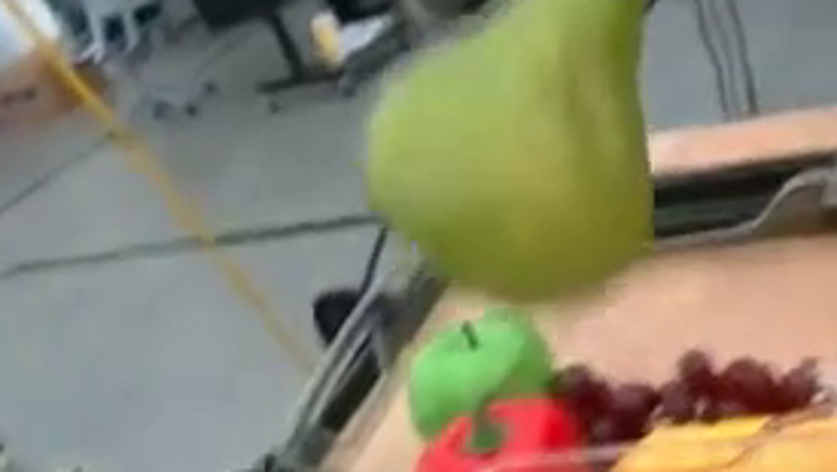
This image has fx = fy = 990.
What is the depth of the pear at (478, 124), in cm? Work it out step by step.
Real size ~ 7.7 cm
Edges: (367, 130), (643, 117)
Size in pixels = sqrt((643 - 367)**2 + (130 - 117)**2) = 276 px
Distance = focal length * real size / size in pixels = 990 * 7.7 / 276 = 27.6 cm
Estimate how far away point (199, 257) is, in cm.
355.9
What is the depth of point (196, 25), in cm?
554.3
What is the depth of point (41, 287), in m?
3.908
